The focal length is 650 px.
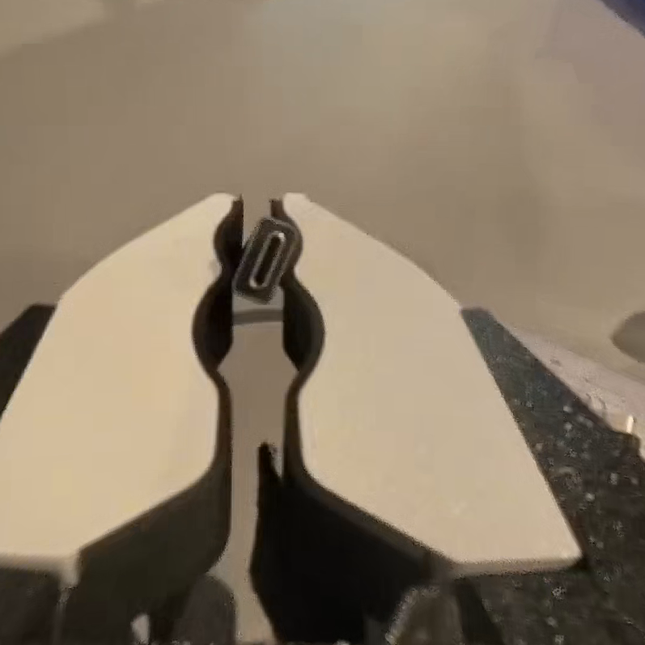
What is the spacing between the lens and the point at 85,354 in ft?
0.28

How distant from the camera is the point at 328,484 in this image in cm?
7.3

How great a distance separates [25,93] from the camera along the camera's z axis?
0.22 metres

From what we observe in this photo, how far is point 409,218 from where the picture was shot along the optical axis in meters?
0.24

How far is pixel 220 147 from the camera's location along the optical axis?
0.763 feet
